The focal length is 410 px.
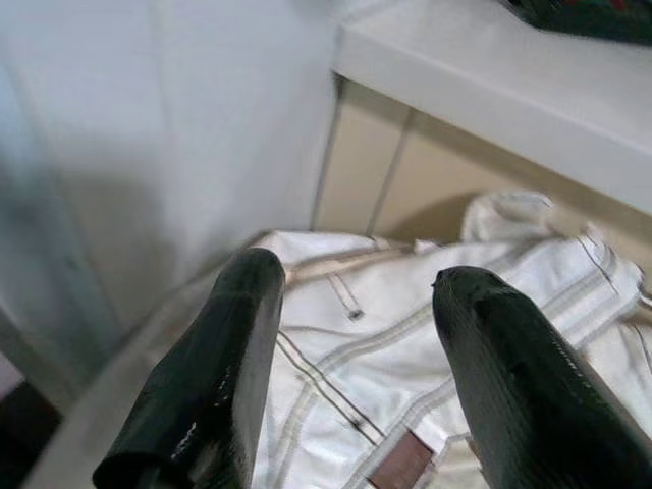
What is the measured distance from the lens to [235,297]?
0.244 ft

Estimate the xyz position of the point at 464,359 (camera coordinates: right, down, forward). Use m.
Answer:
(0.029, 0.025, 0.084)

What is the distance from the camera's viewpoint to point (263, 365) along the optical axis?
8.0cm

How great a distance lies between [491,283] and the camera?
3.28 inches

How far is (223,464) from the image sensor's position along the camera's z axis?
0.06m

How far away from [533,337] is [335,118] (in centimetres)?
29.5

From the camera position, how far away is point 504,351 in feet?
0.22

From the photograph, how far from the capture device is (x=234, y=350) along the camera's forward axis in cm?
6.4

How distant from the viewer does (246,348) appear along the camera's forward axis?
0.216 ft

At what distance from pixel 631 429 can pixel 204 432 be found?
0.06 meters

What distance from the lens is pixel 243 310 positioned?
0.234 ft

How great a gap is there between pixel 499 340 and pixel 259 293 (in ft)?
0.14

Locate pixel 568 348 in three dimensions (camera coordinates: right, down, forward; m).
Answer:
(0.039, 0.018, 0.066)

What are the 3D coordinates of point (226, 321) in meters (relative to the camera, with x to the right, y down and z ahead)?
(-0.016, 0.014, 0.068)

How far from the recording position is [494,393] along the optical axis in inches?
2.74
